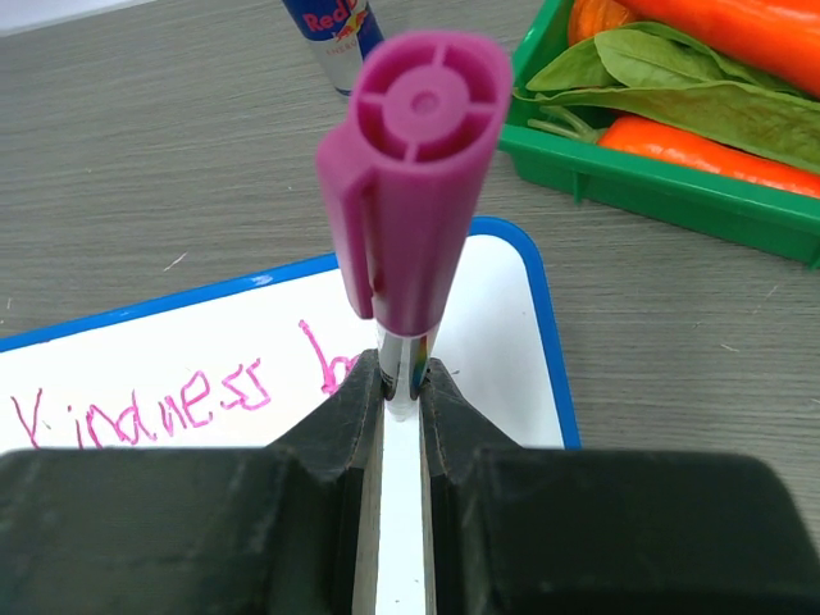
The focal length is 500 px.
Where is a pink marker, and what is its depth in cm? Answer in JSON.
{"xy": [402, 167], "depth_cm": 4.6}
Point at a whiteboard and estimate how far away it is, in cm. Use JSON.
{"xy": [223, 364], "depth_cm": 19.9}
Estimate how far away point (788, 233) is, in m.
0.244
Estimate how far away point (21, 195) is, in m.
0.507
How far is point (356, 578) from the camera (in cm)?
7.1
